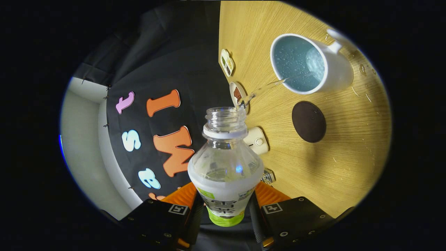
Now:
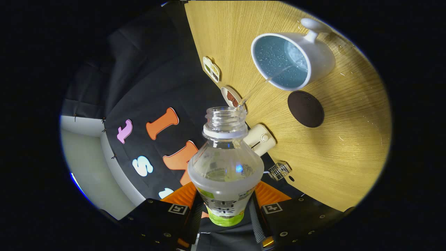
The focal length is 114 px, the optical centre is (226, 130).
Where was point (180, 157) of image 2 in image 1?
[171, 140]
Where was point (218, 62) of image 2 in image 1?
[235, 57]
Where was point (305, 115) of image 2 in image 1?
[305, 128]
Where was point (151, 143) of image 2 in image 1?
[146, 119]
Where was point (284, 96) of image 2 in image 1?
[290, 104]
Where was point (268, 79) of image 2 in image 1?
[281, 80]
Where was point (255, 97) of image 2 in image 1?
[261, 99]
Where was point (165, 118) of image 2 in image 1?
[167, 99]
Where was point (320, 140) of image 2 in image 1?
[313, 157]
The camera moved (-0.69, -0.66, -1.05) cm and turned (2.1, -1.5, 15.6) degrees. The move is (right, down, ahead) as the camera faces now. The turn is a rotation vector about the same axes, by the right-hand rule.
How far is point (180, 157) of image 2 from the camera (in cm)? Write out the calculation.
Match in image 1: (171, 140)
Lens distortion: too large to triangulate
Depth by eye ≈ 71.5 cm
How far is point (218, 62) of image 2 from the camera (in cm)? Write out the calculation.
Match in image 1: (235, 57)
Lens distortion: too large to triangulate
Depth by eye ≈ 37.5 cm
